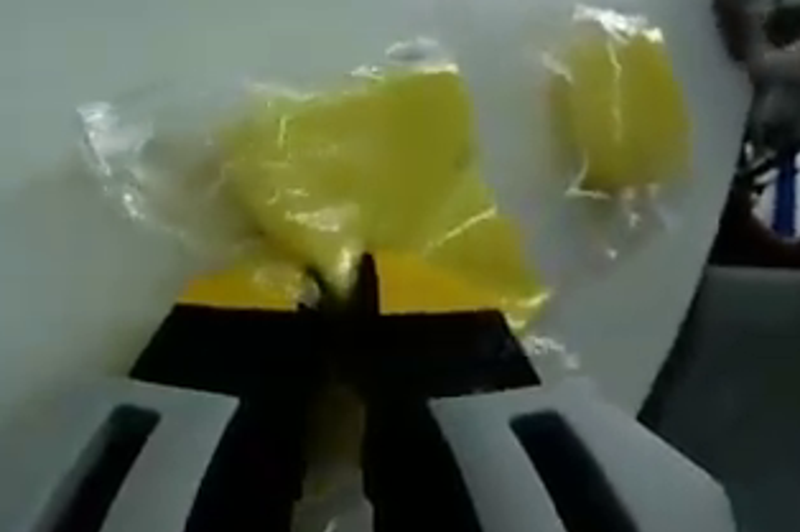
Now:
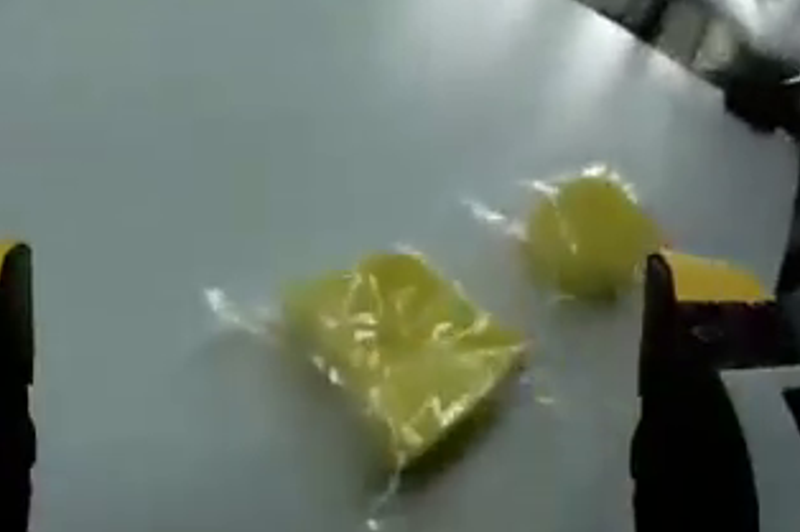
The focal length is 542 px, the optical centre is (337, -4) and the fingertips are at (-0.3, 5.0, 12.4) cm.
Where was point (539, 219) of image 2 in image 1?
[589, 69]
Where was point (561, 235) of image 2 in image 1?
[611, 110]
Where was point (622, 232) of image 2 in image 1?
[664, 128]
